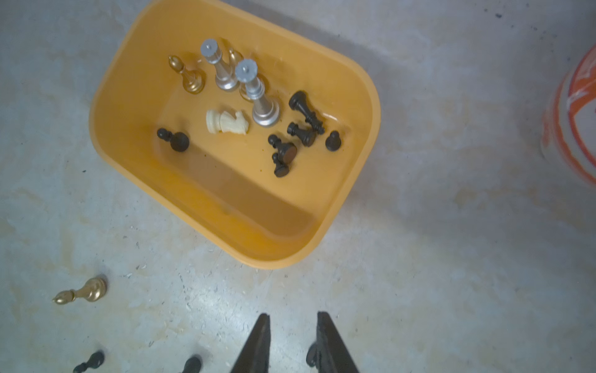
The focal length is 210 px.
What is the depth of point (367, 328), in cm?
19.5
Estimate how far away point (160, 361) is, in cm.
22.8
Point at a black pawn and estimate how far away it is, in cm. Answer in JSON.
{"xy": [286, 148], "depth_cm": 20.2}
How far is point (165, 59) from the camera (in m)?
0.22
